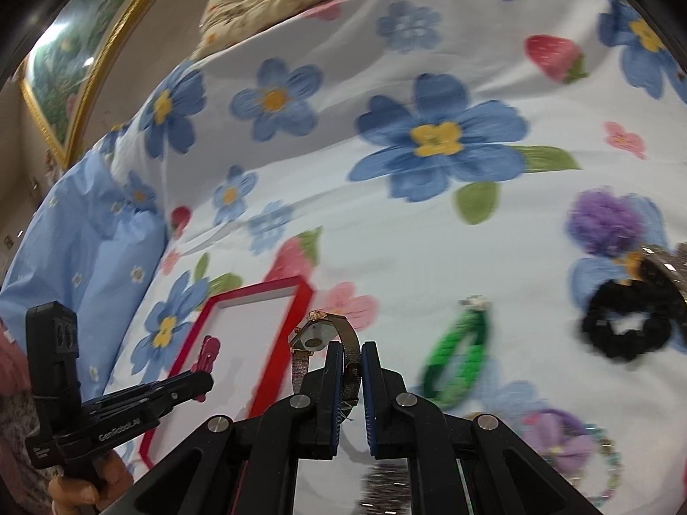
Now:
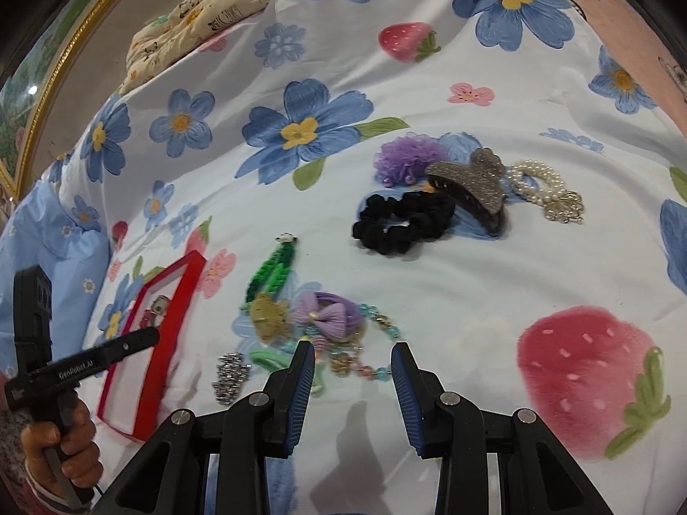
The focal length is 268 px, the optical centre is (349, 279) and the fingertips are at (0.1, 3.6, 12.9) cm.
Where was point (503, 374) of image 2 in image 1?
out of view
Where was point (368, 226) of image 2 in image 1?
[601, 320]
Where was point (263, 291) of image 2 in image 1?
[449, 384]
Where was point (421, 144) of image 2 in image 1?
[623, 208]
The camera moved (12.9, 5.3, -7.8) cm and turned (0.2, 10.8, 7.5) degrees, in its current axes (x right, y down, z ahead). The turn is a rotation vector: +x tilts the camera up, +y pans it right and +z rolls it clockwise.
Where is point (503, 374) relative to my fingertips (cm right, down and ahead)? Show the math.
In image 1: out of view, so can't triangulate
Depth ≈ 12.5 cm
Right of the camera ≈ 8.7 cm
Down from the camera ≈ 5.3 cm
From the fingertips = (right, down, depth) − fingertips = (8.7, 5.3, 12.5) − (0.1, 3.6, 12.9) = (8.6, 1.7, -0.4) cm
If I closed now, would that point be between the fingertips? no
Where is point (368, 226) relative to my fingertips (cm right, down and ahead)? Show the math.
In image 1: (601, 320)
Lens distortion: too large to triangulate
Depth ≈ 22.4 cm
Right of the camera ≈ 1.7 cm
Down from the camera ≈ -4.6 cm
From the fingertips = (right, down, depth) − fingertips = (1.7, -4.6, 22.4) − (0.1, 3.6, 12.9) = (1.6, -8.2, 9.5) cm
If I closed now, would that point be between the fingertips? no
